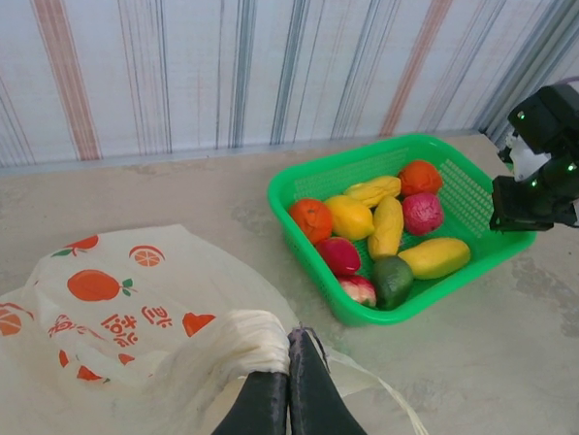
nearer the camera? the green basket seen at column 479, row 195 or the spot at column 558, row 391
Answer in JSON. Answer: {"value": "spot at column 558, row 391"}
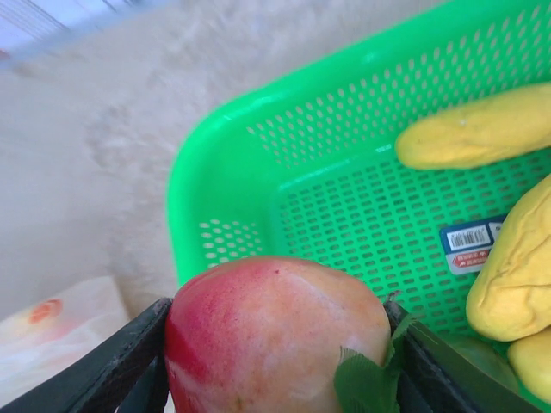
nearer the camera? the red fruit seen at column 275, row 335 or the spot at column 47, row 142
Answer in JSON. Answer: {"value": "red fruit seen at column 275, row 335"}
